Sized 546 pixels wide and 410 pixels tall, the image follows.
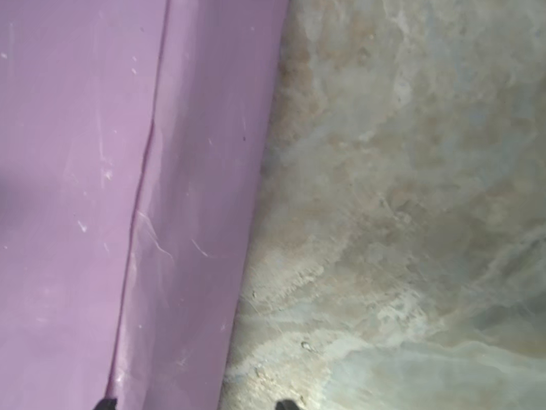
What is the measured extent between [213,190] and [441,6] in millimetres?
116

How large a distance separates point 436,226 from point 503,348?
0.05 meters

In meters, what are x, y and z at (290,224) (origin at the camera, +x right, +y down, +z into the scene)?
(0.007, 0.009, 0.178)

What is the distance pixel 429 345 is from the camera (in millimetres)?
160

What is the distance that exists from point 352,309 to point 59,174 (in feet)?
0.46

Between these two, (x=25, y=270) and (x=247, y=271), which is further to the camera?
(x=247, y=271)

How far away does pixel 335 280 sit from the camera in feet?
0.56

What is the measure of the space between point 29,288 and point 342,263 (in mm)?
140

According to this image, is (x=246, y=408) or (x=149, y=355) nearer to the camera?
(x=149, y=355)

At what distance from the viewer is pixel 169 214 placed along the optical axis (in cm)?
11.8

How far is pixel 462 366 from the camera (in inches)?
6.17

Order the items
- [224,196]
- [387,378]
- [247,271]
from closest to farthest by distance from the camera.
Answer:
1. [224,196]
2. [387,378]
3. [247,271]

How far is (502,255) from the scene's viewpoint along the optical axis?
0.15 m

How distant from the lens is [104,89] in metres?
0.12

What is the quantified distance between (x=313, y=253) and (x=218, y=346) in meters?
0.06

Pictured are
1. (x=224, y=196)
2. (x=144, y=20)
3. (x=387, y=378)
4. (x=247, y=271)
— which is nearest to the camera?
(x=144, y=20)

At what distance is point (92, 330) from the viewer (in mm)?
116

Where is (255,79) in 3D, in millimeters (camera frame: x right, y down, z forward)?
(-9, -49, 148)

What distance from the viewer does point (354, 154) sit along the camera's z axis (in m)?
0.17

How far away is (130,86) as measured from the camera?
0.371 feet

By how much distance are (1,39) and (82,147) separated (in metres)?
0.07

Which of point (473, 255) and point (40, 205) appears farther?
point (473, 255)

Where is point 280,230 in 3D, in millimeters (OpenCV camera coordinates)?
(2, 12, 179)
